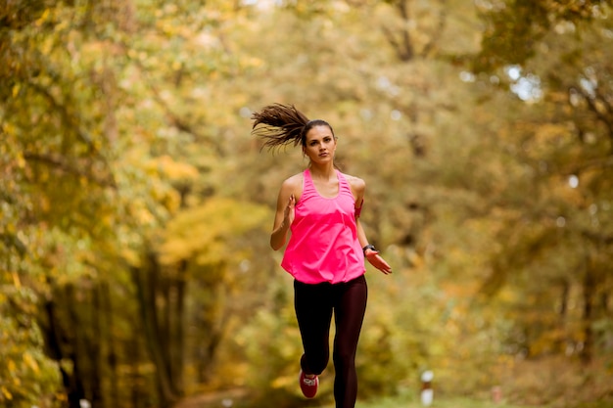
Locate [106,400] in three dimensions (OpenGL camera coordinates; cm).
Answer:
(-627, -616, -4983)

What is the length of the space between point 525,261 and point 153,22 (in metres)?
11.1

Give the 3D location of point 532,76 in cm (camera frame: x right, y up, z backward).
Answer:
(347, 196, -2449)

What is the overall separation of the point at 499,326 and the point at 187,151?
39.1 ft

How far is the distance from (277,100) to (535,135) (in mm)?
11491

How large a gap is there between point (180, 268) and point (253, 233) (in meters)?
2.60

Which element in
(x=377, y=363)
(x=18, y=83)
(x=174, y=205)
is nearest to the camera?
(x=18, y=83)

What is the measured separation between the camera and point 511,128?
2899 cm

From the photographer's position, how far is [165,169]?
28.3m

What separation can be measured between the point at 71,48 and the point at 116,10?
1.97m

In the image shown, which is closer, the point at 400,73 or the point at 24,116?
the point at 24,116

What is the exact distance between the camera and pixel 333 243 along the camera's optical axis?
10.0 meters

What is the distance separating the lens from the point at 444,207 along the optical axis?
33.2 m

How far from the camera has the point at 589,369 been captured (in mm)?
23437

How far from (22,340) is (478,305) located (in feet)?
64.5

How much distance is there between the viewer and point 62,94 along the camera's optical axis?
20620 mm

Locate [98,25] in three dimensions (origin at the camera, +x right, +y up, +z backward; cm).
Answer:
(-235, 201, -1799)

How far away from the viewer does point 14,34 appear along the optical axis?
1382 centimetres

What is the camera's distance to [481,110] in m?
30.0

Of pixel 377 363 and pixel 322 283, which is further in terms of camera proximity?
pixel 377 363

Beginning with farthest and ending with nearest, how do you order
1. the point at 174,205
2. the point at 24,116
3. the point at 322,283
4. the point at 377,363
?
the point at 174,205
the point at 377,363
the point at 24,116
the point at 322,283

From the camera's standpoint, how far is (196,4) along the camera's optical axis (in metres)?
20.5
